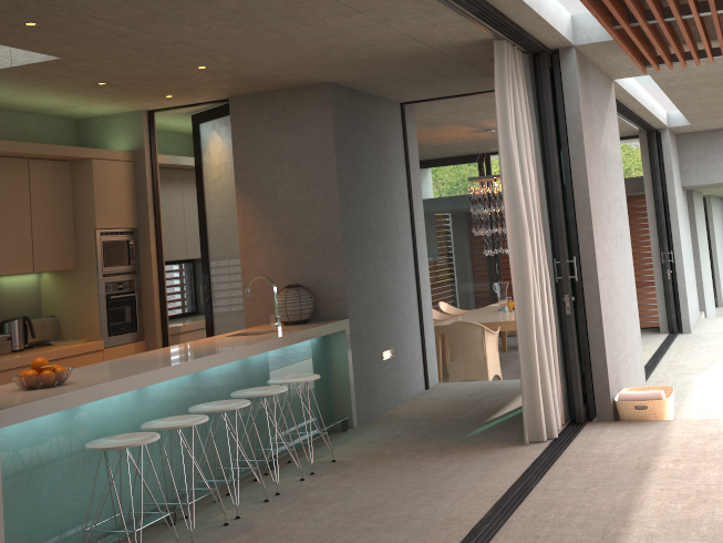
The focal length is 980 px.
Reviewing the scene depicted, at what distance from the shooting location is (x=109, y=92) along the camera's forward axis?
8140mm

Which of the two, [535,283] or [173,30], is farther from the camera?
[535,283]

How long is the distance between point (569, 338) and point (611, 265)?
1092mm

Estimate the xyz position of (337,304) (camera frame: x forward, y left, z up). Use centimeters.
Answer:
(852, 20, -27)

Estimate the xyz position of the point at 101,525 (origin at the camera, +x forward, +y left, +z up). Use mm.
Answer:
(5678, 1409, -1369)

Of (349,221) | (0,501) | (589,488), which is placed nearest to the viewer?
(0,501)

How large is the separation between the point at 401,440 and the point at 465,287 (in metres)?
9.93

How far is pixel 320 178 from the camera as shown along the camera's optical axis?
8.52 metres

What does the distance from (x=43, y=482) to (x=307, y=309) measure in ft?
11.1

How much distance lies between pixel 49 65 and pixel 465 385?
5.30 meters

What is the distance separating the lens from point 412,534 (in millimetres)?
5268

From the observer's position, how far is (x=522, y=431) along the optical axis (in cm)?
756

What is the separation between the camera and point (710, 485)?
5600 mm

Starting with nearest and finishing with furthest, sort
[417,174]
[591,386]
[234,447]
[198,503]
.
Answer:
[198,503], [234,447], [591,386], [417,174]

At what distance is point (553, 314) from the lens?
7557 mm

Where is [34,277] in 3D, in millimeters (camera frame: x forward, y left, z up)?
(8905, 2857, -35)

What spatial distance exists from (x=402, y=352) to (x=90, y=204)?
3.20 metres

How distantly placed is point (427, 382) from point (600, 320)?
2.87 meters

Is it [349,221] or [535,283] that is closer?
[535,283]

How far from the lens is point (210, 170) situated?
9.50 m

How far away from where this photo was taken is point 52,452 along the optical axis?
17.5ft

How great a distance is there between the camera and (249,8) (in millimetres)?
5672

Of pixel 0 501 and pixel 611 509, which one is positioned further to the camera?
pixel 611 509
